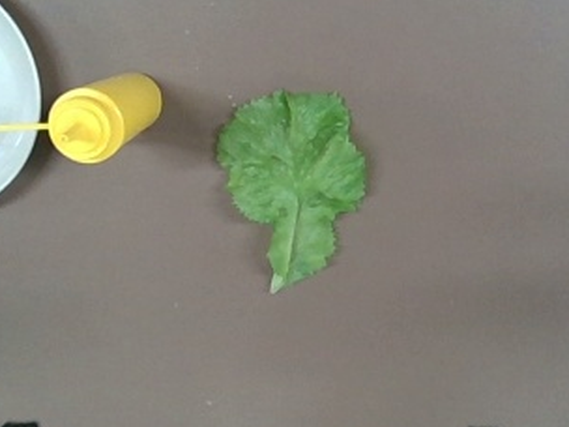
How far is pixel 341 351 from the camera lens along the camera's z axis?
2.105 feet

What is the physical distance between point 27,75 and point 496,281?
423 millimetres

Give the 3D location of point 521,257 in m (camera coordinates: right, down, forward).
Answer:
(0.202, 0.037, 0.614)

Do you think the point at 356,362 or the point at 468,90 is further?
the point at 356,362

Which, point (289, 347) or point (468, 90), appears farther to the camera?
point (289, 347)

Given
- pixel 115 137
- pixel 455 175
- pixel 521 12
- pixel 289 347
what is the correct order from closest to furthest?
pixel 115 137
pixel 521 12
pixel 455 175
pixel 289 347

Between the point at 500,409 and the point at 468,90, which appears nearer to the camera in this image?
the point at 468,90

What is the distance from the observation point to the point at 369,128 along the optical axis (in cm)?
59.0

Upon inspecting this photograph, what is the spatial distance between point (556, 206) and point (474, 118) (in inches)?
4.09

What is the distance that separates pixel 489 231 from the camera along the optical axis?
60.9cm

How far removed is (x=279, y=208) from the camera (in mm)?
588

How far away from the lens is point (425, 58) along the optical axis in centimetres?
57.3

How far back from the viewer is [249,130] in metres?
0.581

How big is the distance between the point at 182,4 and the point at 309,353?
314mm

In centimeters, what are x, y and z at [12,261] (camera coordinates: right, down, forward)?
(-23.3, 4.0, 62.9)

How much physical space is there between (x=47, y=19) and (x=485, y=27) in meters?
0.349

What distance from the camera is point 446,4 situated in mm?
561

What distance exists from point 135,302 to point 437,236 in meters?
0.265

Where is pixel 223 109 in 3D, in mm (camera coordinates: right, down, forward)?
(-49, -85, 590)

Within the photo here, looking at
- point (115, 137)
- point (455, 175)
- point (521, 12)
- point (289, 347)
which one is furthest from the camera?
point (289, 347)

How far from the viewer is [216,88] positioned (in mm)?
586

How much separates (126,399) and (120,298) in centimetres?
9.6

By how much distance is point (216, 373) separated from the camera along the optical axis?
651 mm
